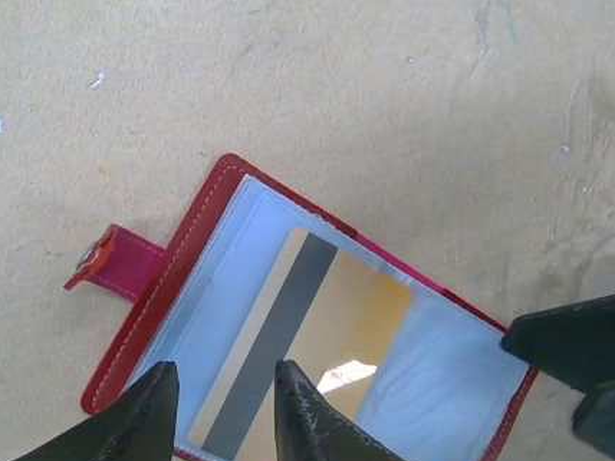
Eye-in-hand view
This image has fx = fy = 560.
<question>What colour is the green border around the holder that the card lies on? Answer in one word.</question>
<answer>Red</answer>
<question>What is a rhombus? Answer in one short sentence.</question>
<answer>A rhombus is a four-sided shape whose sides are all the same length.</answer>
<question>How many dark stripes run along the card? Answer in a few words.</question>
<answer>Just one stripe</answer>
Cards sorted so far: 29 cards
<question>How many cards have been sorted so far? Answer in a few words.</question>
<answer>29 cards</answer>
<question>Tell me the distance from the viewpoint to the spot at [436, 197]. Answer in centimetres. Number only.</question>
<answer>22.9</answer>
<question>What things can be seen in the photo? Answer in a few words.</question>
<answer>Card, wallet-like holder, dark gripper parts, beige surface</answer>
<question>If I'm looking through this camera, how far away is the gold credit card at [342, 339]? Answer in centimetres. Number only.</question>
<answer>20.4</answer>
